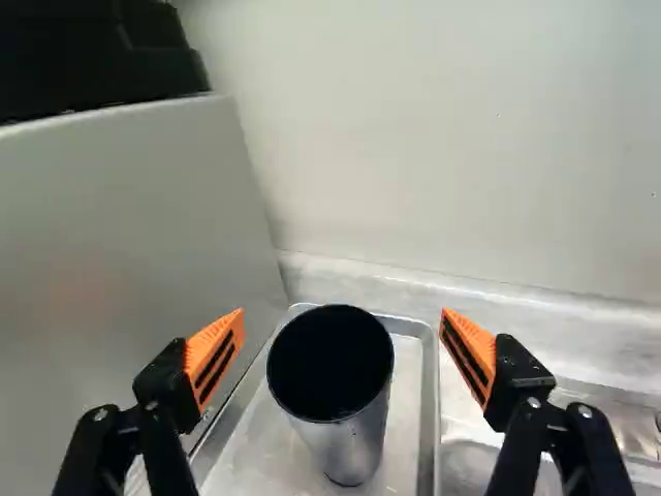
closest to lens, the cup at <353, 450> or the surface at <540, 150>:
the cup at <353, 450>
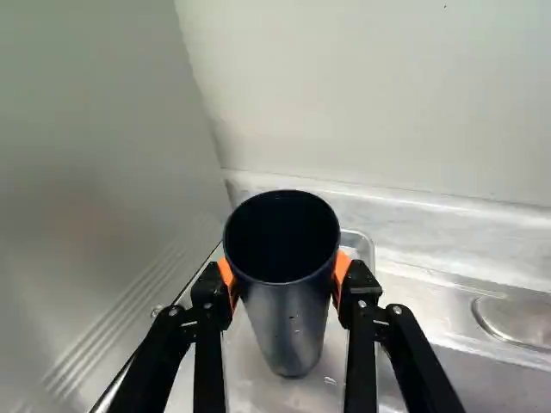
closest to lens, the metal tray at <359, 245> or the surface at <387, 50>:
the surface at <387, 50>
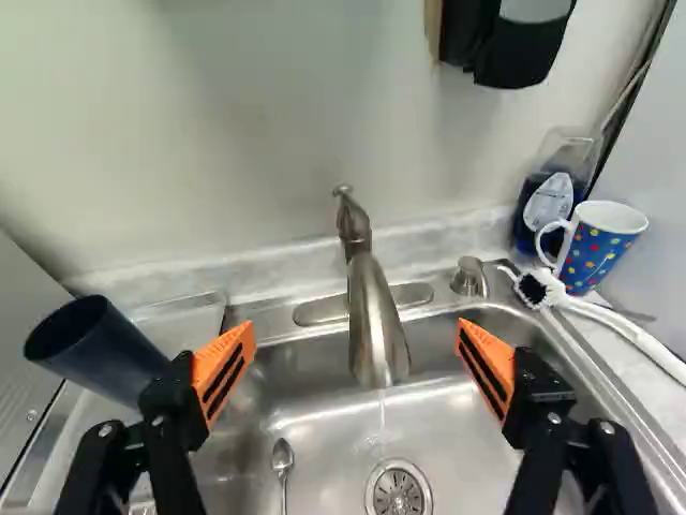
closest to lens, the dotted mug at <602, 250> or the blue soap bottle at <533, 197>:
the dotted mug
